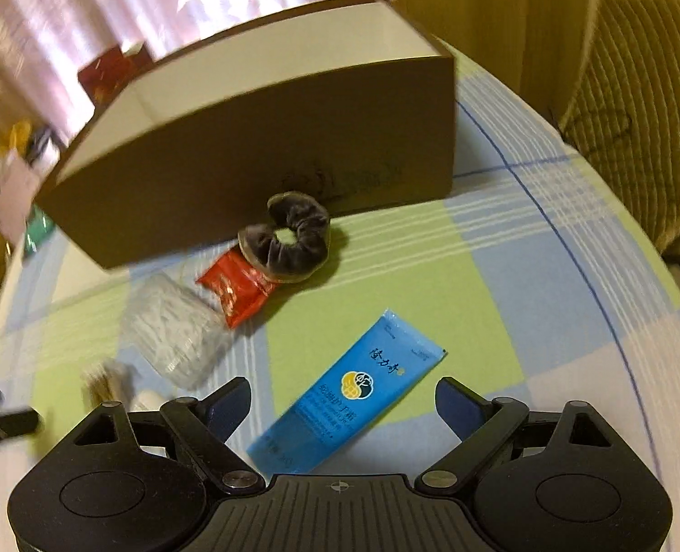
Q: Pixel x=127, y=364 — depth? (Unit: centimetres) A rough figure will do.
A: 23
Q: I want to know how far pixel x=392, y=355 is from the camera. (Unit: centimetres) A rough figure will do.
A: 19
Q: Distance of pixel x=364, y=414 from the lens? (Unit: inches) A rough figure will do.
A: 7
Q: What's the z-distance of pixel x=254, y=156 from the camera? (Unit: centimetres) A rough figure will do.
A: 21
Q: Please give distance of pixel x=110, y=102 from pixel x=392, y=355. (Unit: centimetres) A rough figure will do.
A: 41
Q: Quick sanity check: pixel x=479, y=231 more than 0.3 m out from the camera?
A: No
